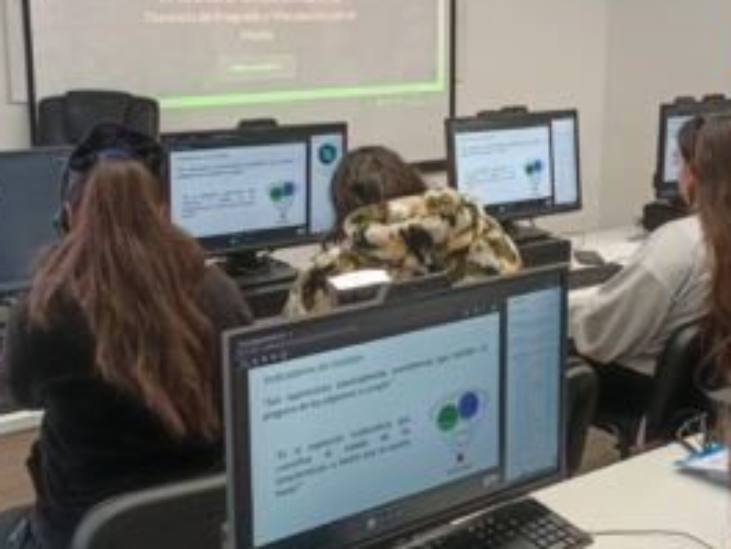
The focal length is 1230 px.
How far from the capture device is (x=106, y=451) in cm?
211

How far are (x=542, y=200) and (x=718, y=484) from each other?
2377mm

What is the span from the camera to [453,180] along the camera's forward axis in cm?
416

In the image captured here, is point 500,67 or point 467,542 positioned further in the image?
point 500,67

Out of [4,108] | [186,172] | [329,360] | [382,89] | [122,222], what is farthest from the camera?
[382,89]

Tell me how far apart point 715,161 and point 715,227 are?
0.52 ft

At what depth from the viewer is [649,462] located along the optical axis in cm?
224

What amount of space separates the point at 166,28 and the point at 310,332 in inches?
160

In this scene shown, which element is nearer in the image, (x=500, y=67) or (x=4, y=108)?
(x=4, y=108)

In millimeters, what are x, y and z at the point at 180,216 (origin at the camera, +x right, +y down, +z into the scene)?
(-516, -164, 3513)

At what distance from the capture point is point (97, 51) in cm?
510

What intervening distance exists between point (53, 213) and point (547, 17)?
408cm

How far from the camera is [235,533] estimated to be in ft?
4.66

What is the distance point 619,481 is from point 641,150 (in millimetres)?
4799

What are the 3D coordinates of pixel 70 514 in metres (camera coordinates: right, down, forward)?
(-0.50, 0.41, 2.19)

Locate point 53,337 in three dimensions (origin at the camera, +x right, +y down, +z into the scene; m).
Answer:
(-0.51, 0.10, 2.06)

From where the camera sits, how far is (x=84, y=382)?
2.08 meters

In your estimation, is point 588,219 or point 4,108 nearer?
point 4,108

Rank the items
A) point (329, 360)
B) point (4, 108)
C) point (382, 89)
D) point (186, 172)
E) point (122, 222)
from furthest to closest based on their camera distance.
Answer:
point (382, 89), point (4, 108), point (186, 172), point (122, 222), point (329, 360)

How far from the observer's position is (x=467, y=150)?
13.8 feet

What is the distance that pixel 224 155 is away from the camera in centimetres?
357

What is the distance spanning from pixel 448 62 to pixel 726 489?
170 inches

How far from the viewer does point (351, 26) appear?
5.81 m
